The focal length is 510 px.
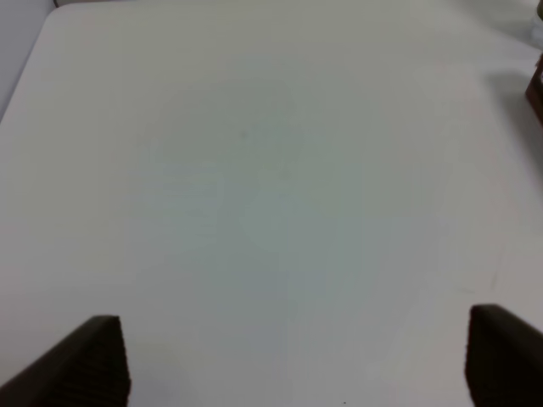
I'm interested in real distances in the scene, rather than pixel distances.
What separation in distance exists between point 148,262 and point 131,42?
287mm

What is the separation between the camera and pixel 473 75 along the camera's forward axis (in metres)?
0.53

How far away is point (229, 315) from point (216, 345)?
0.02m

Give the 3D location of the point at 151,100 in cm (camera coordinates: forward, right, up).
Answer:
(50.2, -12.1, 10.3)

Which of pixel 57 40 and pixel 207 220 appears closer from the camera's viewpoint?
pixel 207 220

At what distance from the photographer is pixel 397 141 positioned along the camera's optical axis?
469 millimetres

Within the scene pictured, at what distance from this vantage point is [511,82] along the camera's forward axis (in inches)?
20.54

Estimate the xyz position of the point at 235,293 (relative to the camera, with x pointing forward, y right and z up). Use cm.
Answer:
(37.1, -2.9, -6.3)

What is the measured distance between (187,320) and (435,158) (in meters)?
0.26

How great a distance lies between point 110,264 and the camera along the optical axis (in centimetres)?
38.5

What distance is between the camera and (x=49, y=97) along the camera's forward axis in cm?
50.3

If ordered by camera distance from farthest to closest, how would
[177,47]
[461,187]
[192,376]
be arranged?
1. [177,47]
2. [461,187]
3. [192,376]

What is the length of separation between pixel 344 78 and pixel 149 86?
195 mm

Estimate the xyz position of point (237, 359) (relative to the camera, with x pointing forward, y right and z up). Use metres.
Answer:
(0.340, -0.025, -0.101)

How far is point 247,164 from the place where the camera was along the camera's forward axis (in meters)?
0.45

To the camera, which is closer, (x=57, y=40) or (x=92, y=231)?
(x=92, y=231)

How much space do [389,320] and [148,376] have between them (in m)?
0.17

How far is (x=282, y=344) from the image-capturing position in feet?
1.14

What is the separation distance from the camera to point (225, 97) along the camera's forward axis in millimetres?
506

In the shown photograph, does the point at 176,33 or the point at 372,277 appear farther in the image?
the point at 176,33

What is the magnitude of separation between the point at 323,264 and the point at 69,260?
0.622ft

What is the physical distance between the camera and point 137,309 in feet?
1.19

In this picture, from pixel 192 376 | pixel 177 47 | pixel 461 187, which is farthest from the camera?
pixel 177 47
